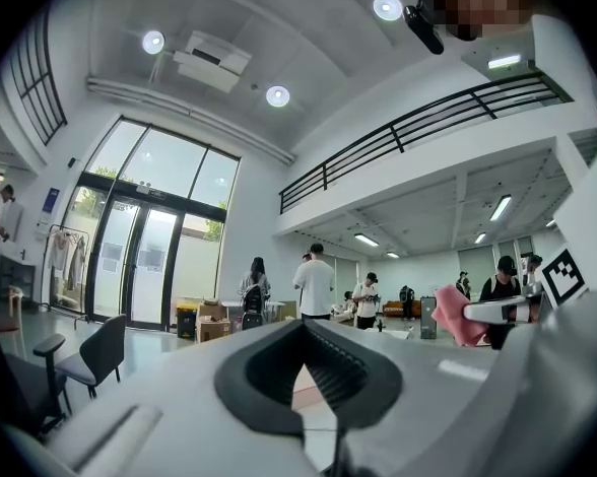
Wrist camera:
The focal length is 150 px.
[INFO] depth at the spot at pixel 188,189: 282.9 cm
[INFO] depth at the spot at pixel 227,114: 319.1 cm
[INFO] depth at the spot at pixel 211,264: 289.0 cm
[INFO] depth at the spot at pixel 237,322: 224.7 cm
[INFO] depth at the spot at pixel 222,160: 347.8 cm
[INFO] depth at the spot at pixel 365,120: 250.6 cm
